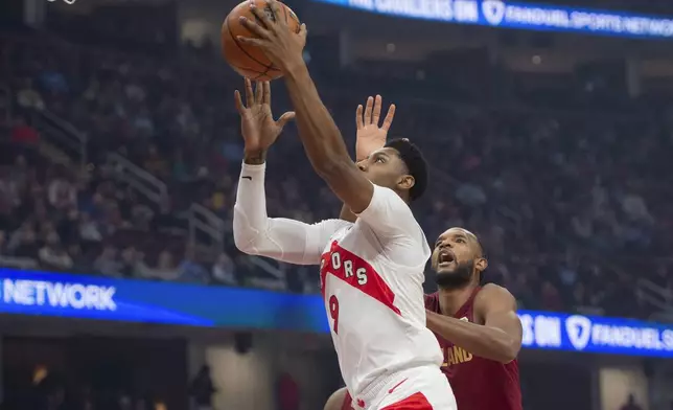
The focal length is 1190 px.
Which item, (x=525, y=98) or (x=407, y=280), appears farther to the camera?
(x=525, y=98)

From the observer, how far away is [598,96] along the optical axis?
81.8 ft

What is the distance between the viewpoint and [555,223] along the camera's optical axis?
19.9 m

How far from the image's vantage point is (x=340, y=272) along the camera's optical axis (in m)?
4.25

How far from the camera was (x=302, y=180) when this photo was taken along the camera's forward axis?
18.1m

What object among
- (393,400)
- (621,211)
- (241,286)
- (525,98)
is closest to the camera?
(393,400)

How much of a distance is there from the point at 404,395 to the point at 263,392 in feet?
44.0

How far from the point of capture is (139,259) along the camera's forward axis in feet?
45.5

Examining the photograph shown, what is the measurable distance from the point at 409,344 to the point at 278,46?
1128 millimetres

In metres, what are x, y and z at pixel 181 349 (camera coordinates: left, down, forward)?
(2.21, 2.06, 16.98)

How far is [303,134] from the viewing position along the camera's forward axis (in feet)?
12.7

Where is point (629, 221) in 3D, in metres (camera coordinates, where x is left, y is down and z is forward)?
(-5.03, 0.28, 20.47)

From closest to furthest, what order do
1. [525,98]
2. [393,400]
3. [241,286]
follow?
[393,400]
[241,286]
[525,98]

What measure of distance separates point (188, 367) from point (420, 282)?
12911 mm

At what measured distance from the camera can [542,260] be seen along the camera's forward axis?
17984 mm

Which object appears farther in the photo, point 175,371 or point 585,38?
point 585,38

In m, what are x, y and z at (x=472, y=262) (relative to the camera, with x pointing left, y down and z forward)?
(-0.67, 0.28, 5.88)

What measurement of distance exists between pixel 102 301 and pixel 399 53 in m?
13.0

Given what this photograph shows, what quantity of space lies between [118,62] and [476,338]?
563 inches

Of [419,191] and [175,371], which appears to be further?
[175,371]

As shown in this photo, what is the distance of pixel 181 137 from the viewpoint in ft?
56.5

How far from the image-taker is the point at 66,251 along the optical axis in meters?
13.1

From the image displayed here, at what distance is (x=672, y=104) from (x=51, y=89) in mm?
14087
